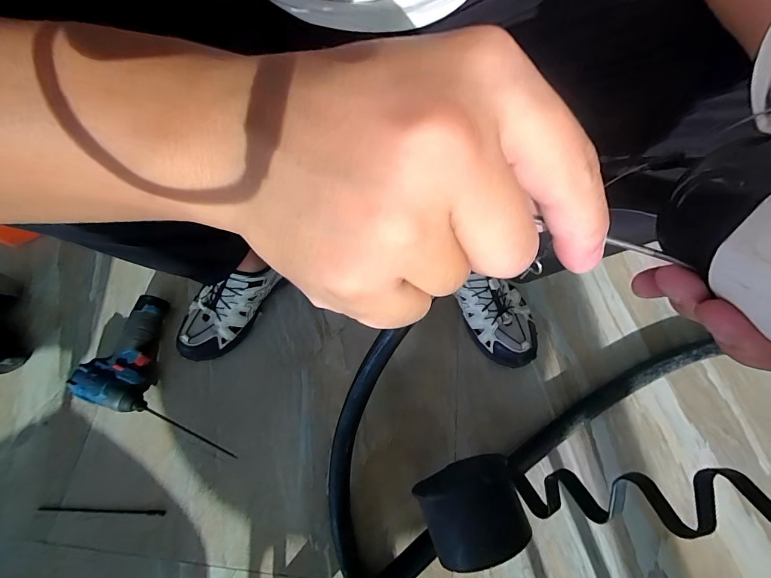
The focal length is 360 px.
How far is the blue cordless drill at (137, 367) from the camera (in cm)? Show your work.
Endpoints: (70, 393), (237, 457)
True size: about 30.0 cm
Size in pixels = sqrt((237 - 70)^2 + (457 - 393)^2) = 179 px
Depth = focal length * true size / size in pixels = 360 * 30.0 / 179 = 60.3 cm
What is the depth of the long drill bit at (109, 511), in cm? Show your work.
Endpoints: (37, 509), (166, 513)
True size: about 19.7 cm
Size in pixels = sqrt((166 - 37)^2 + (513 - 509)^2) = 129 px
Depth = focal length * true size / size in pixels = 360 * 19.7 / 129 = 55.0 cm
